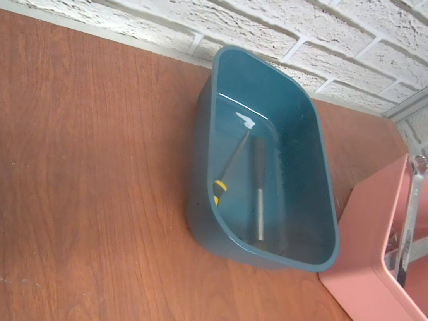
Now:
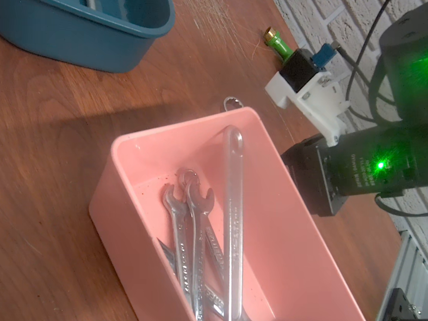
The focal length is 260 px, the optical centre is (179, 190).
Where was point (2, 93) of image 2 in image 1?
[186, 290]
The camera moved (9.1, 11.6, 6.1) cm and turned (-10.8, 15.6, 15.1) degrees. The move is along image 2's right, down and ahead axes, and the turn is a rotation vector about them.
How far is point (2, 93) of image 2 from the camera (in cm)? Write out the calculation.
Same point in image 1: (186, 290)
Lens distortion: small, but non-square pixels can throw off triangulation
Estimated depth ≈ 19.9 cm
